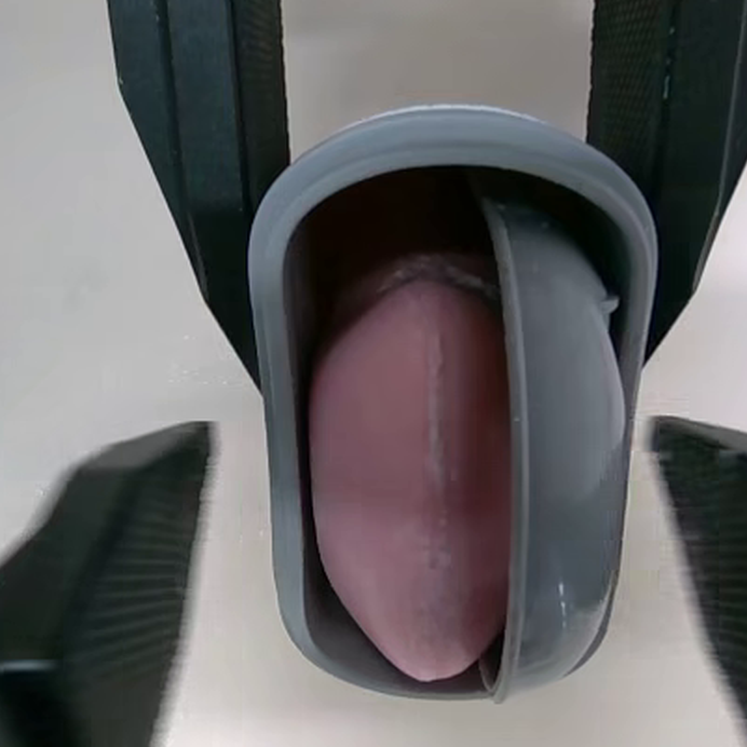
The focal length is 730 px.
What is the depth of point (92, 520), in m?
0.068
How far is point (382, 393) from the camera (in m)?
0.072
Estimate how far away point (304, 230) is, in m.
0.081
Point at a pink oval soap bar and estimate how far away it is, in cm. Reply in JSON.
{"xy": [392, 487], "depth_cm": 7.1}
